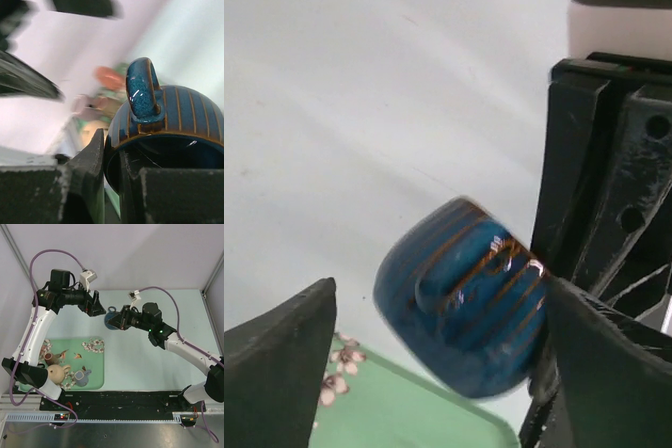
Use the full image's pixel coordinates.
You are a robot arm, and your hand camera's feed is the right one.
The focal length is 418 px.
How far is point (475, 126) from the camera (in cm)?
56.7
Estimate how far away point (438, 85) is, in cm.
56.2
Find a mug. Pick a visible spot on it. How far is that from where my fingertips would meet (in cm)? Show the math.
Where the fingertips would meet: at (441, 287), depth: about 14.9 cm
Mug: at (464, 309), depth: about 14.8 cm
Ahead = object depth - fingertip depth = 14.8 - 14.9 = -0.1 cm
Right of the fingertips: about 0.8 cm
Down from the fingertips: about 0.8 cm
Distance = sqrt(ahead^2 + right^2 + down^2) = sqrt((-0.1)^2 + 0.8^2 + 0.8^2) = 1.1 cm
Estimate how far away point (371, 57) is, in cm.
54.0
